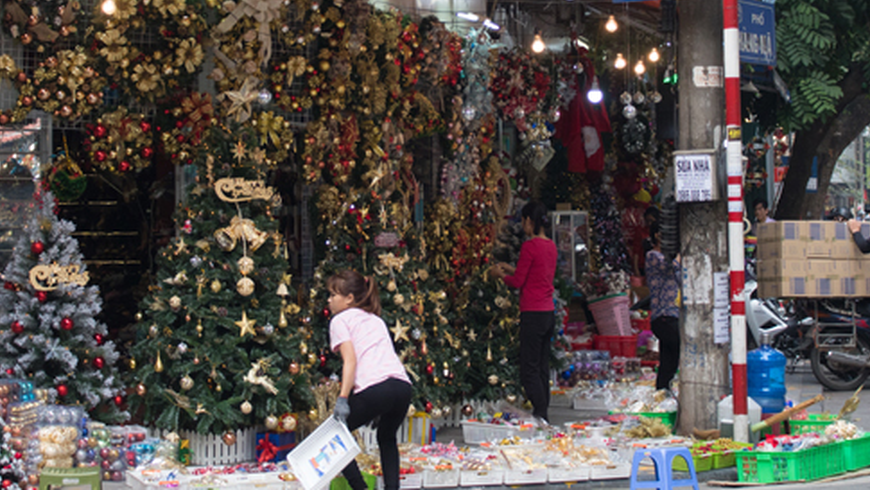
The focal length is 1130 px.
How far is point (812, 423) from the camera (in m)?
8.293
